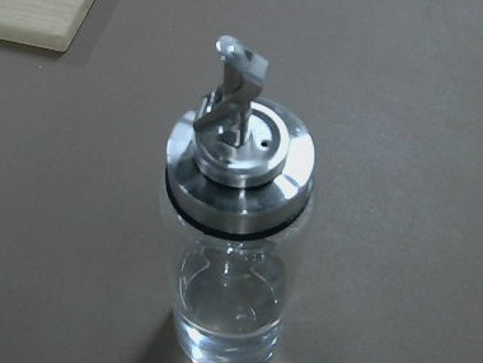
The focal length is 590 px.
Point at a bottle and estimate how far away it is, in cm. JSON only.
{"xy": [239, 180], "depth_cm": 18.8}
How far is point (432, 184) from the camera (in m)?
0.380
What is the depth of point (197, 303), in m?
0.252
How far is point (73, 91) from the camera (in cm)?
43.2
